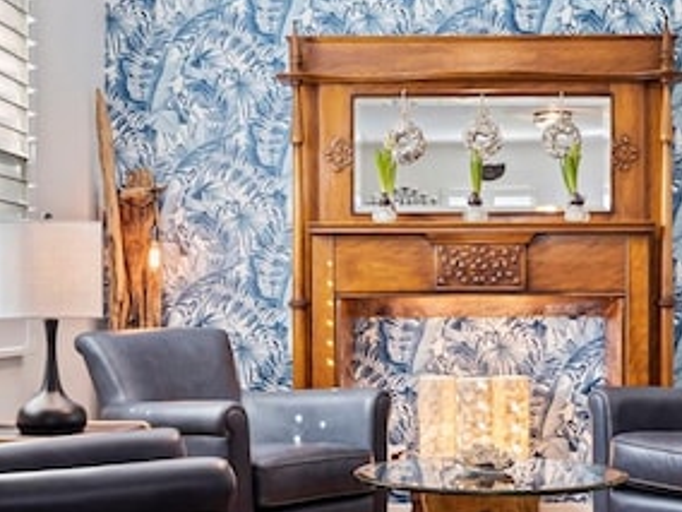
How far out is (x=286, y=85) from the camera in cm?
614

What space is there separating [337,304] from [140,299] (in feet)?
2.78

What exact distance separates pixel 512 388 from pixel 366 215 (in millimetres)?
2172

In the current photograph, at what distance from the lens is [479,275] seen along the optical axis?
583 centimetres

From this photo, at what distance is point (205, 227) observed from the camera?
6.21m

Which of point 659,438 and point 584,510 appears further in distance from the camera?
point 584,510

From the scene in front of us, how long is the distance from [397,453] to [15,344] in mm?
1664

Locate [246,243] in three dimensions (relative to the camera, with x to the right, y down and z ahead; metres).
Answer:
(-0.42, -0.05, 6.20)

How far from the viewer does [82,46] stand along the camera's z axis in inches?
233

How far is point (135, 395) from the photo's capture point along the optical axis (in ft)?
16.5

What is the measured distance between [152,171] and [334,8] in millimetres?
1097

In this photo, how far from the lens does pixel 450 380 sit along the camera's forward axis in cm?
406

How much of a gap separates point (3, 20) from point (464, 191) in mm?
2141

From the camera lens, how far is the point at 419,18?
6118 millimetres

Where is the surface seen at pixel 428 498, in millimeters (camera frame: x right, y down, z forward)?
(241, 667, 3721)

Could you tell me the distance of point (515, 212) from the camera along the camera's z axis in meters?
5.98

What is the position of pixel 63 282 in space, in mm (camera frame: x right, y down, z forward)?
(-783, 77, 3967)

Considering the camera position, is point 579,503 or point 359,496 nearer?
point 359,496

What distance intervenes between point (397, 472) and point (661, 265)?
2415mm

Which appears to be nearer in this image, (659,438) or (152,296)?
(659,438)

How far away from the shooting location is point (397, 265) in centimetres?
587
